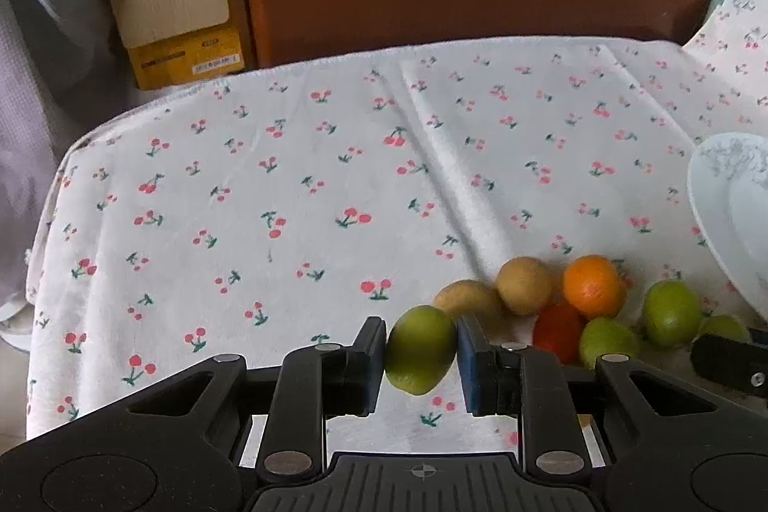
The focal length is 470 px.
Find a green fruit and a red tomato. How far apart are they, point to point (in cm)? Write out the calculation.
Green fruit: at (420, 356), depth ≈ 13.9 cm
Red tomato: at (557, 330), depth ≈ 18.6 cm
Offset across the image ≈ 5.7 cm
Depth offset = 18.6 − 13.9 = 4.7 cm
Total distance = √(offset across the image² + depth offset²) = √(5.7² + 4.7²) = 7.4 cm
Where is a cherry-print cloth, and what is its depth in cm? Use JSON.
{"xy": [300, 190], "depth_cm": 25.3}
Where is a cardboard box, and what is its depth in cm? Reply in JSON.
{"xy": [176, 22], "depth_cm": 39.3}
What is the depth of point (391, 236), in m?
0.24
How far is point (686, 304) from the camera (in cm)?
18.6
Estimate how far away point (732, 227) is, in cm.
24.6
